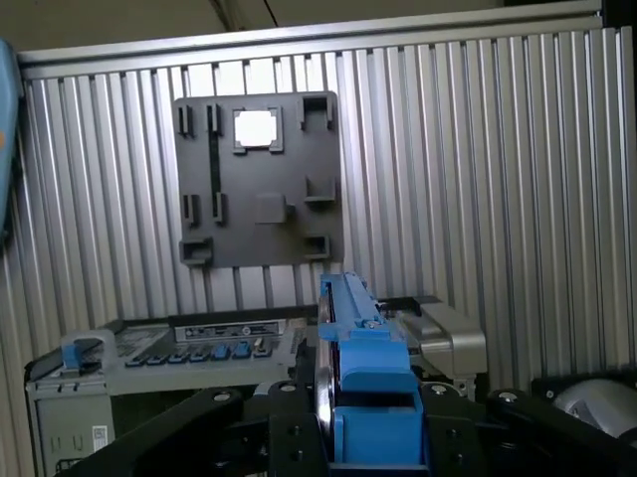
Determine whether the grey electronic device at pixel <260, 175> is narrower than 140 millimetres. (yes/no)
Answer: No.
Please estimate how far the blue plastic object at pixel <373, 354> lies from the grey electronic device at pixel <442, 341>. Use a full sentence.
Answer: Measured in 3D, the distance from the blue plastic object at pixel <373, 354> to the grey electronic device at pixel <442, 341> is 274 millimetres.
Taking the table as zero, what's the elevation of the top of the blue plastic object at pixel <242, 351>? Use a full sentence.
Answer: The top of the blue plastic object at pixel <242, 351> is 152 millimetres above the table.
